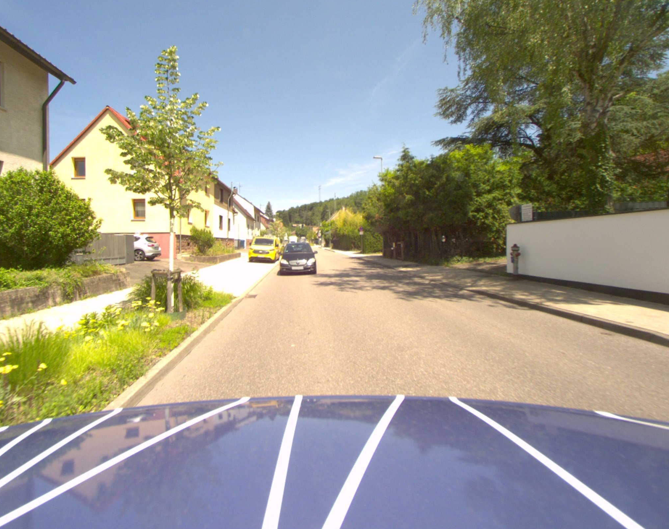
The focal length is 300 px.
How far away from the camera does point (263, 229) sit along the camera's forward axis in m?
71.7

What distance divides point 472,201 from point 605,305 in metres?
8.84

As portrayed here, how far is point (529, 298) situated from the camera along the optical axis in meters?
8.13

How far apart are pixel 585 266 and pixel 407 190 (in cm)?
856

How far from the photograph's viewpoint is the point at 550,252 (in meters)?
9.05

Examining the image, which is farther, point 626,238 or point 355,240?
point 355,240

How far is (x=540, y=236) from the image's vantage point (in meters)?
9.32

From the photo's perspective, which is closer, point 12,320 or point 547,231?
point 12,320

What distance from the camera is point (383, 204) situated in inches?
837

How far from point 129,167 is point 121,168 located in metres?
0.81

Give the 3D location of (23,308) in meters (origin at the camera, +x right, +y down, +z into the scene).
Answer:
(-6.26, 0.90, 5.39)

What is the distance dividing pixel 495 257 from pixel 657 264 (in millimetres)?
9116

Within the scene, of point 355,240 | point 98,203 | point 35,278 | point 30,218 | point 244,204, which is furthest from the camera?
point 244,204

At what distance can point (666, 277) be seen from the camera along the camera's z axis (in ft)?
21.2

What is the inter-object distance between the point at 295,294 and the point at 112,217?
16.7m

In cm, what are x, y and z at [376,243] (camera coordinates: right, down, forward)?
(411, -221, 3193)

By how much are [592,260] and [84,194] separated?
25210mm

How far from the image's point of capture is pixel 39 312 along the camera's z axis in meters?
5.79

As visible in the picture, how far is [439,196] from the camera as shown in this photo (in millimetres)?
14932

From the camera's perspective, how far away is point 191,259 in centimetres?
1945

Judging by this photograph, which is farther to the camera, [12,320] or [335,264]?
[335,264]

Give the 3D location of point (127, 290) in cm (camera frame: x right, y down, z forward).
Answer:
(-669, 83, 901)

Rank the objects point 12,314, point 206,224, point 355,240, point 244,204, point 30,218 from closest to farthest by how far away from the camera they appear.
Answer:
point 12,314
point 30,218
point 206,224
point 355,240
point 244,204
